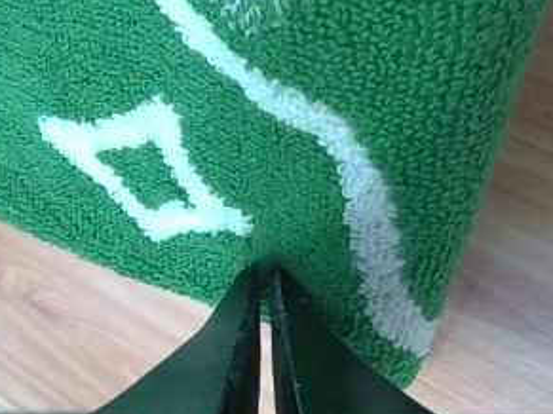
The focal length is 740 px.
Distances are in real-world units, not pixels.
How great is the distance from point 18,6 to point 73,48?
0.51 inches

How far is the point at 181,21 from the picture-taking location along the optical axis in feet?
0.377

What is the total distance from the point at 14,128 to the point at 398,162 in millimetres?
84

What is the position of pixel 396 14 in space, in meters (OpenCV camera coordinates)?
(0.016, -0.025, 0.095)

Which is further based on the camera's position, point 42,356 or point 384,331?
point 42,356

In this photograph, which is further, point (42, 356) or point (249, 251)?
point (42, 356)

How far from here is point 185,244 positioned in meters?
0.146

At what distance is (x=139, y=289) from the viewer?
0.620 ft

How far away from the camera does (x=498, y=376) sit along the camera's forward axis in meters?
0.141

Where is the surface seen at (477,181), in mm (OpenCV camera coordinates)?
(30, -4, 110)

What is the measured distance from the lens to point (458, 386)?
149 millimetres

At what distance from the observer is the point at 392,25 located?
0.318 ft

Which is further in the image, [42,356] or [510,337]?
[42,356]

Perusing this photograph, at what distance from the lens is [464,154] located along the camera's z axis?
0.105 meters

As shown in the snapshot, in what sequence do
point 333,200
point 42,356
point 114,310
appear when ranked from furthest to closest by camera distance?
point 42,356 → point 114,310 → point 333,200

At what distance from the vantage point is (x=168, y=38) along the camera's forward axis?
0.389 feet

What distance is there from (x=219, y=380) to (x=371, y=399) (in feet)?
0.062

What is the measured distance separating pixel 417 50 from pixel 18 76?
0.081 m

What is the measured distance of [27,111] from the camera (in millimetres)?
145

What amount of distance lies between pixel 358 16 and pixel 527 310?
0.062 m

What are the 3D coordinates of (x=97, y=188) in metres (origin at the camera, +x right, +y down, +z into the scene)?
(-0.036, -0.004, 0.149)

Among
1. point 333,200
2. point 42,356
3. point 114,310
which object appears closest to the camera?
point 333,200

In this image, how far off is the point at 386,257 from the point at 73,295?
118 millimetres
